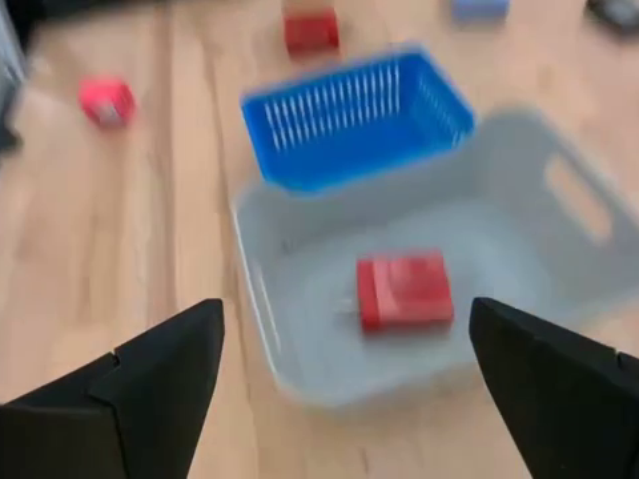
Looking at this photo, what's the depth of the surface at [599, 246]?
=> Roughly 9.4 inches.
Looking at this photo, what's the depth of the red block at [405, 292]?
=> Roughly 10.2 inches.
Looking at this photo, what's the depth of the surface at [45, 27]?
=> Roughly 21.3 inches.
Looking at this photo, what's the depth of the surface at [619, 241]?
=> Roughly 8.8 inches.
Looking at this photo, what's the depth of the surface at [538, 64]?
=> Roughly 15.8 inches.
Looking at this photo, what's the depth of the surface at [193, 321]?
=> Roughly 3.5 inches.
